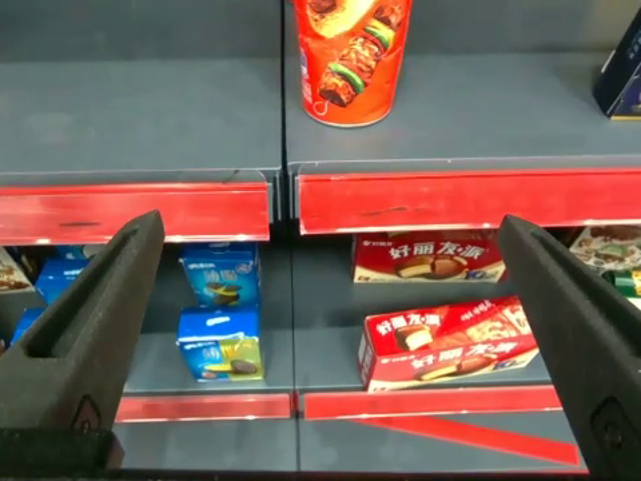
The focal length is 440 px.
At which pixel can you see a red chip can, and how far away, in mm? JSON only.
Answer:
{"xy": [343, 60], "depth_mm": 274}

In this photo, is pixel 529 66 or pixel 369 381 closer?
pixel 529 66

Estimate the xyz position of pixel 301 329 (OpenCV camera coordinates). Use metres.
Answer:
(-0.031, 0.137, 0.673)

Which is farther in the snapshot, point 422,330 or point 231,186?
point 422,330

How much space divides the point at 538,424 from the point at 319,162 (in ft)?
3.03

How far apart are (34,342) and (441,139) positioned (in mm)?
276

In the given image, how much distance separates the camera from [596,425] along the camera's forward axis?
0.284 feet

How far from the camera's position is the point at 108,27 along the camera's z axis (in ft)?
1.31

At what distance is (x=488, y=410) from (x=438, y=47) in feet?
1.67

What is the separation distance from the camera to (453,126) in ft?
1.02

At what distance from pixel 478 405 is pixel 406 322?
0.20 metres

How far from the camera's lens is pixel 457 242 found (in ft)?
2.13

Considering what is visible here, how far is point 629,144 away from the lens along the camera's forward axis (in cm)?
30.0

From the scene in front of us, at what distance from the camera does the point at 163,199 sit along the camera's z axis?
281mm

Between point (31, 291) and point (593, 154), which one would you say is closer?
point (593, 154)

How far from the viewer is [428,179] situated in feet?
0.94

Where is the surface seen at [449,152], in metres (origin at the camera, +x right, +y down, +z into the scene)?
(0.085, -0.058, 0.292)

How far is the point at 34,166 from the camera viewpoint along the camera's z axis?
0.920 ft
